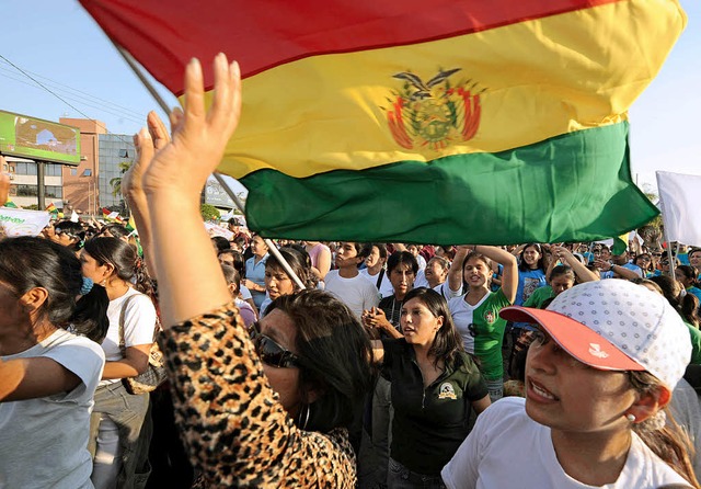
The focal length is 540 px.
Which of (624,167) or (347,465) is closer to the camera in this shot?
(347,465)

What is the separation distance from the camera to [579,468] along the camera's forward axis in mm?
1477

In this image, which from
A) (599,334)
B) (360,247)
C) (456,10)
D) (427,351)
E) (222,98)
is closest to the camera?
(222,98)

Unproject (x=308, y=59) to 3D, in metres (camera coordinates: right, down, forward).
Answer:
(-0.19, -0.85, 2.50)

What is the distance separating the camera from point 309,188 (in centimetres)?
255

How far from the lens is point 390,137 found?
8.04 ft

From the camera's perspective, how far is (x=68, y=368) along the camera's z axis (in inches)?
80.2

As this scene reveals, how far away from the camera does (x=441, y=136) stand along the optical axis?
2.38 m

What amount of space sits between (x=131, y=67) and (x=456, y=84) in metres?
1.42

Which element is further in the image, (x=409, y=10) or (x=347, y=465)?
(x=409, y=10)

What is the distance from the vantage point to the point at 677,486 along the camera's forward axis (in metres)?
1.39

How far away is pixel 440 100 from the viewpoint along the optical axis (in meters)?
2.36

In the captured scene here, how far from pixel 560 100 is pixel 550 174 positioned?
13.0 inches

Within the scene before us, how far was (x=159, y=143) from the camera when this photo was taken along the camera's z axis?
6.19ft

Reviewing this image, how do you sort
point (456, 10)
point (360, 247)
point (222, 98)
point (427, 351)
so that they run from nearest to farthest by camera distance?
point (222, 98) → point (456, 10) → point (427, 351) → point (360, 247)

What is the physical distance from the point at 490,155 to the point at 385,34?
2.30 feet

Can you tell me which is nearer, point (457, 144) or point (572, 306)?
point (572, 306)

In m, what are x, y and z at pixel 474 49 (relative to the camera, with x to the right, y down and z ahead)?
(0.53, -0.82, 2.30)

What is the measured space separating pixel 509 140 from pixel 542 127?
16cm

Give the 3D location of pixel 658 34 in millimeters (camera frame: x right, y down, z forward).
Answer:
(1278, -869, 2250)

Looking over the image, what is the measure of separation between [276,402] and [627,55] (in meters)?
2.04

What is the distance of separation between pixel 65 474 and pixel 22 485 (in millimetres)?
148

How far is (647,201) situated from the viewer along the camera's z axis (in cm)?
226
